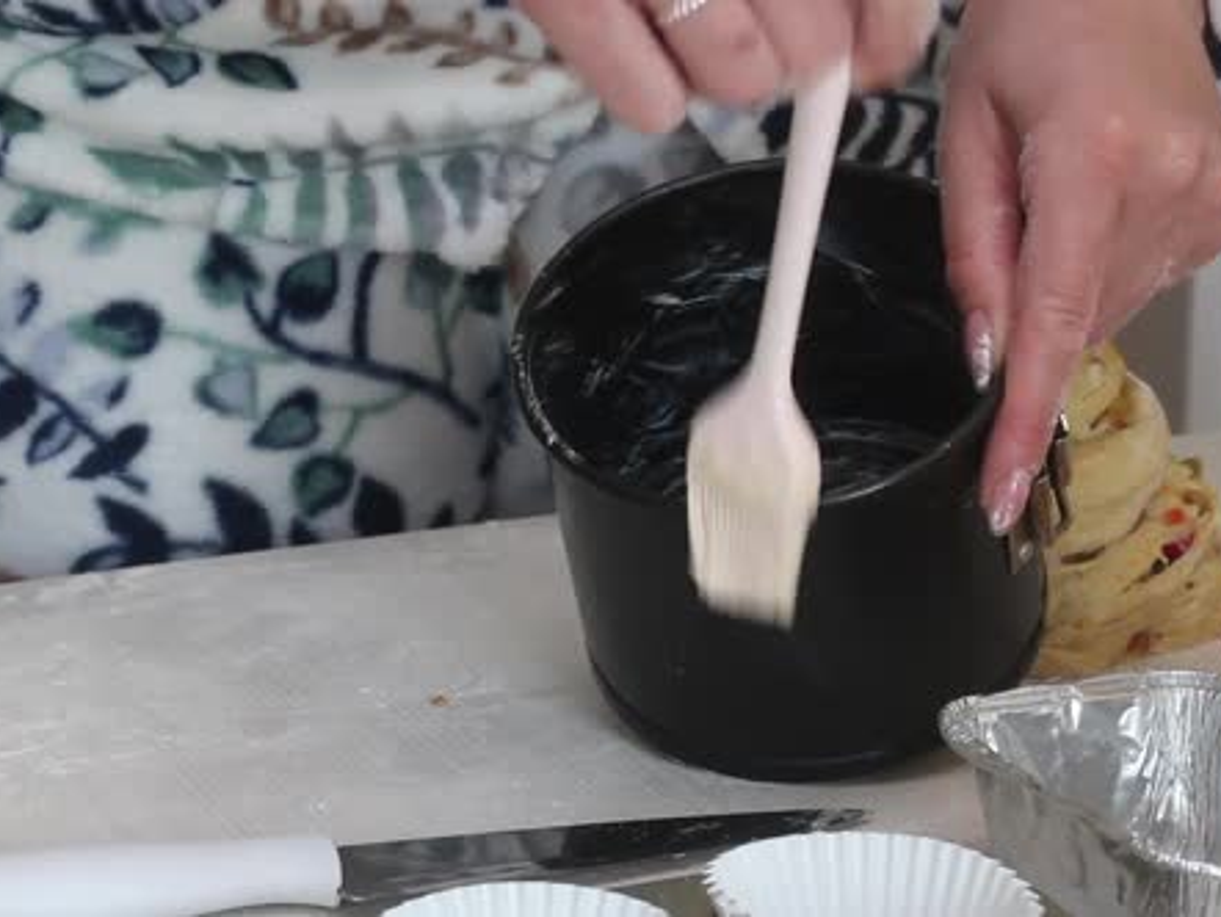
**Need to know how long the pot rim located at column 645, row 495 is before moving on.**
0.15 m

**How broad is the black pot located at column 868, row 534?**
0.15 m

